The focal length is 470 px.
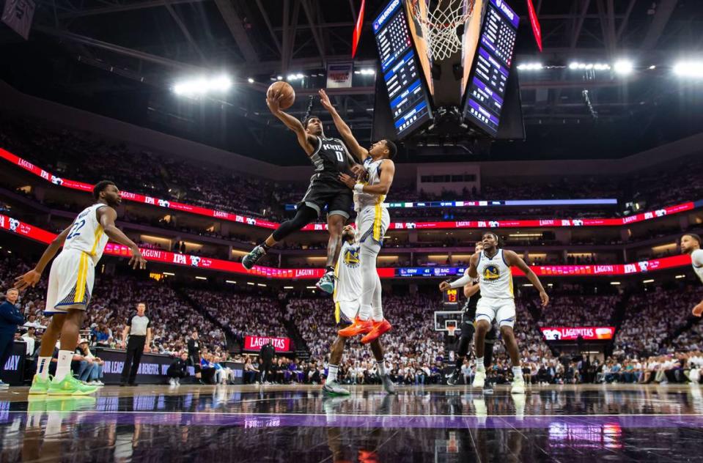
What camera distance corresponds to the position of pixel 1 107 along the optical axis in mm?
28234

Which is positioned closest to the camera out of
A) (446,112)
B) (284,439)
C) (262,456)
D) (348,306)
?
(262,456)

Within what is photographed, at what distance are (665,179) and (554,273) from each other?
12.0 metres

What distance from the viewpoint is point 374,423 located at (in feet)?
7.64

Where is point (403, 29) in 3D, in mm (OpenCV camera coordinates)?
(1244, -4828, 11125)

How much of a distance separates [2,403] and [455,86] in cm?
993

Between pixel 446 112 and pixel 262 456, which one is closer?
pixel 262 456

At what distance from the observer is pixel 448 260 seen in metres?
35.7

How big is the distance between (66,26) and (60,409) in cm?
2231

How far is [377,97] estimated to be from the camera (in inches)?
487

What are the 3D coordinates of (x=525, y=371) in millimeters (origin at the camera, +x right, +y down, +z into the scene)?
(7548, 6099, 20219)

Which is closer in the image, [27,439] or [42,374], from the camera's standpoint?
[27,439]

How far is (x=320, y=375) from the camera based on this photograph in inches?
829

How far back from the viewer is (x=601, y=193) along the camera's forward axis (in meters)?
37.1

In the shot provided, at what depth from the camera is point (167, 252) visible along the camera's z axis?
29.8 meters

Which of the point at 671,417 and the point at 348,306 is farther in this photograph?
the point at 348,306

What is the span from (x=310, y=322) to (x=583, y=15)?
22.8 m

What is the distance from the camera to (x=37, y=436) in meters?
1.73

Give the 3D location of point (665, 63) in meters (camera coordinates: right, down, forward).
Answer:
(13.44, -7.19, 19.89)

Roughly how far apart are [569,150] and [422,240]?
14175mm

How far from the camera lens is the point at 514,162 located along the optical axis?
38.8m

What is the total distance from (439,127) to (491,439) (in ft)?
33.0

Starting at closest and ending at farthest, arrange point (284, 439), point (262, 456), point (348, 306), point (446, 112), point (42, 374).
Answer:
point (262, 456)
point (284, 439)
point (42, 374)
point (348, 306)
point (446, 112)
